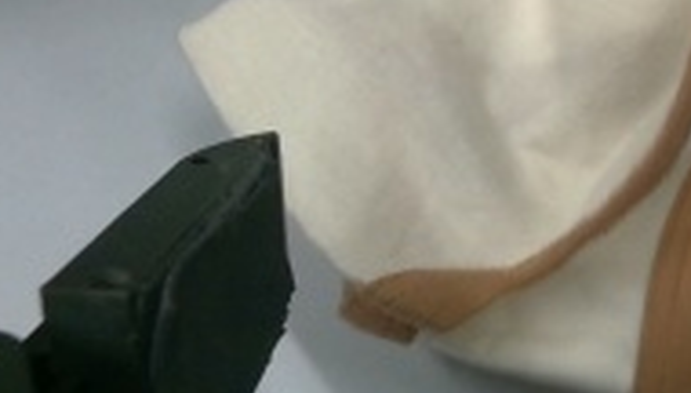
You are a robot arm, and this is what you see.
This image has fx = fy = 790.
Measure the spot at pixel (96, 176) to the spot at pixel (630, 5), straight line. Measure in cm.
12.6

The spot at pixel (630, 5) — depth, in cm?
14.3

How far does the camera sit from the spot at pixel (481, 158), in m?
0.149

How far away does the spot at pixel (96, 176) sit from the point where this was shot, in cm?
19.6

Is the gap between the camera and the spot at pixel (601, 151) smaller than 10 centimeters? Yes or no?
no

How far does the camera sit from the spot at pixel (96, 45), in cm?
21.6

